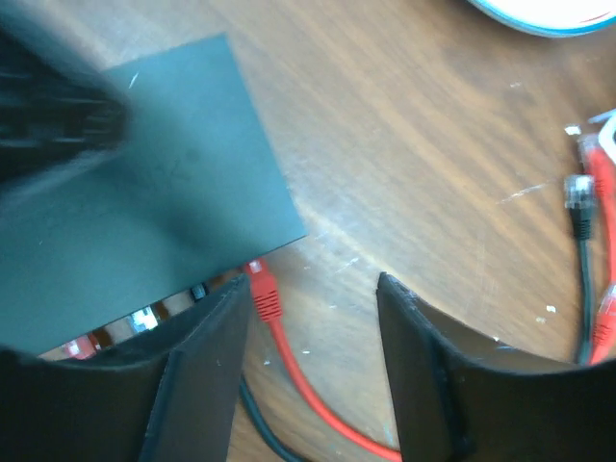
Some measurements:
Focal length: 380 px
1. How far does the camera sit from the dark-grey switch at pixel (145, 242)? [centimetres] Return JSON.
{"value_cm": 16.4}
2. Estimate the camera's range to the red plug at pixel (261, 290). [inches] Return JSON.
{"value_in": 7.3}
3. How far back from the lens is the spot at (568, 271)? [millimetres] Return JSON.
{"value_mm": 254}
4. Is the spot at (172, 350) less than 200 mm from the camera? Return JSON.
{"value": true}
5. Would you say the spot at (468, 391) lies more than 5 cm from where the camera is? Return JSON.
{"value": true}
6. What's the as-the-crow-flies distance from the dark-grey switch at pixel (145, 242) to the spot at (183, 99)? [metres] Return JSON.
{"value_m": 0.064}
